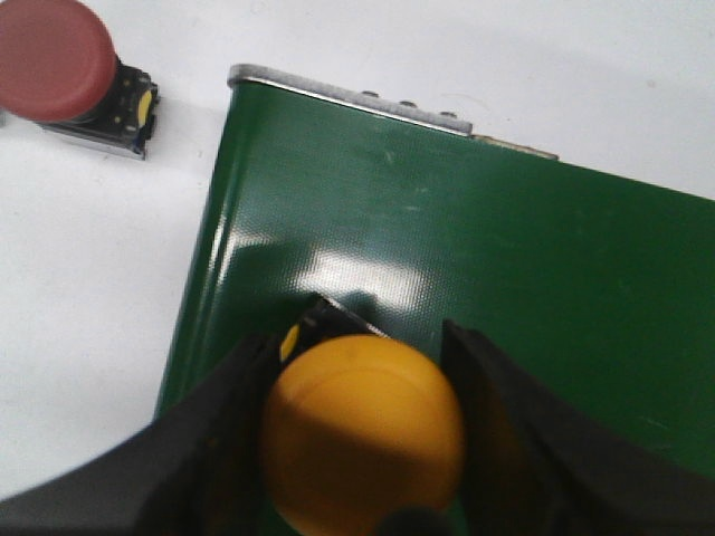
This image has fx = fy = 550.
Of point (239, 315) and point (450, 403), the more distant from the viewpoint is point (239, 315).
Relative to the camera, point (675, 436) sits at a depth of 19.0 cm.
The distance separating point (203, 331) and point (680, 495) is roughly 13.5 cm.
Point (680, 495) sits 6.4 cm from the camera.
In the depth comparison of point (350, 164) and point (91, 290), the closer one is point (350, 164).
Relative to the camera, point (203, 331) sits at a depth of 16.9 cm.
